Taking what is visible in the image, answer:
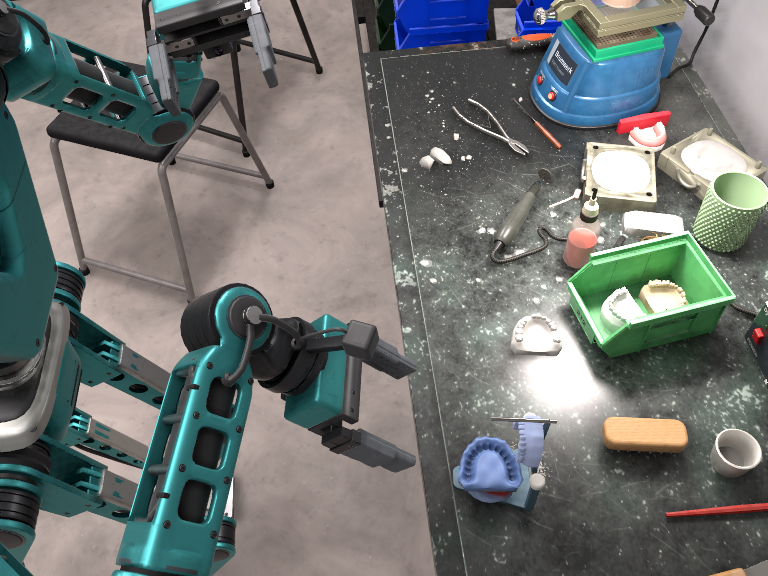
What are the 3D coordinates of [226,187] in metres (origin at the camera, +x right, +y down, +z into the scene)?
(-0.501, -0.320, 2.255)

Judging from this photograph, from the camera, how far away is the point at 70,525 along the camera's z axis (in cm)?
160.3

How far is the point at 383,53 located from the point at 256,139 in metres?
1.10

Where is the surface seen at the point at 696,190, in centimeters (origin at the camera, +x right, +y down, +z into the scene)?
(48.4, -15.1, 109.8)

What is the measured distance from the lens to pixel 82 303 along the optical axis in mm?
1992

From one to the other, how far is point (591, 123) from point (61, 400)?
3.011ft

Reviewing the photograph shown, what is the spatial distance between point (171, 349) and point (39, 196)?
2.626ft

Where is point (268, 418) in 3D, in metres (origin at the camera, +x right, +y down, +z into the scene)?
(-0.285, 0.322, 1.748)

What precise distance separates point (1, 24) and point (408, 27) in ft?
3.79

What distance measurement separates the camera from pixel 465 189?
1.14 metres

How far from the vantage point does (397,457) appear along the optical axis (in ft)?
2.18

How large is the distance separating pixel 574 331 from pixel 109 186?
1787 millimetres

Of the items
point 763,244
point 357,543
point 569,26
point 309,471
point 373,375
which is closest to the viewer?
point 763,244

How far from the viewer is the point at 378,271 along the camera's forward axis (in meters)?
2.02

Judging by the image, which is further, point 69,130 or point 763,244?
point 69,130

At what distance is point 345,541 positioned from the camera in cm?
155.5

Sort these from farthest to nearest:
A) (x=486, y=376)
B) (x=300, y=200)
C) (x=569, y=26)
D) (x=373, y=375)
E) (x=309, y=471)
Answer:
(x=300, y=200), (x=373, y=375), (x=309, y=471), (x=569, y=26), (x=486, y=376)

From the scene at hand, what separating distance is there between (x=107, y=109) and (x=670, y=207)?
0.83 metres

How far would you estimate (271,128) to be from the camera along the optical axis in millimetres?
2423

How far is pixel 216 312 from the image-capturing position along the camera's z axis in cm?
56.5

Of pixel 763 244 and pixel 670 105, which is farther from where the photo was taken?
pixel 670 105

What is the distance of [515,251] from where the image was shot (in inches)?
41.38

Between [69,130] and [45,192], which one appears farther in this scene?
[45,192]
